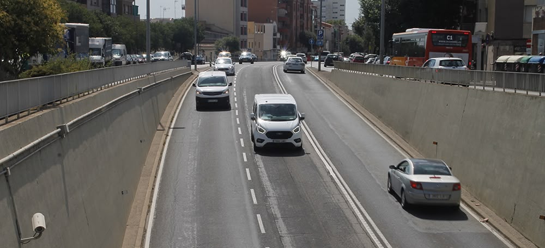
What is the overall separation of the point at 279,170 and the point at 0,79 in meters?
10.8

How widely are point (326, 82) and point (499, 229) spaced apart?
33.3 metres

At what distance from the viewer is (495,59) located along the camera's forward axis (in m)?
51.1

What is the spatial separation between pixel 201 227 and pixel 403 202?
22.2 ft

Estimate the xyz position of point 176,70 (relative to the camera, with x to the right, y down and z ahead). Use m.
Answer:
(-7.18, -3.97, 46.56)

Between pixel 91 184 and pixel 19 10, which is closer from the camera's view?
pixel 91 184

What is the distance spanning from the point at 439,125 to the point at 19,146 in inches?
776

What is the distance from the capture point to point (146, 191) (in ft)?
72.1

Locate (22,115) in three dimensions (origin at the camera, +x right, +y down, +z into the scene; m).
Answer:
(-5.27, -0.19, 13.15)

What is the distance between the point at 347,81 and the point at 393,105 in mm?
11553

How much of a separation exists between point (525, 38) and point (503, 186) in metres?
34.1

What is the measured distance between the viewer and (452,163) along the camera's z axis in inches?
979

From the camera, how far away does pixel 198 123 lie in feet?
110

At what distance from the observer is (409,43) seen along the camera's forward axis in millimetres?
41000

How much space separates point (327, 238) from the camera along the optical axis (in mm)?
17766

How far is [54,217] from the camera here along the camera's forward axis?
11336 millimetres

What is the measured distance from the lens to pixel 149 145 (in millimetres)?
27922

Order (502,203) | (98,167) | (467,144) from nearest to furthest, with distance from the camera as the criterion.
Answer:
(98,167) → (502,203) → (467,144)

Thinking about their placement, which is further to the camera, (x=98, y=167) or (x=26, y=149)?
(x=98, y=167)

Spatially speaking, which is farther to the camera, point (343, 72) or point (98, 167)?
point (343, 72)

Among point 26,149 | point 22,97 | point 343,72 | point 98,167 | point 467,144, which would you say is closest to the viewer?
point 26,149

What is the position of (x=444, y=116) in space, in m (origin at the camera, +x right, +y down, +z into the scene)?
(7.35, -0.34, 26.66)

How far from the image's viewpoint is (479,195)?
21.7 meters
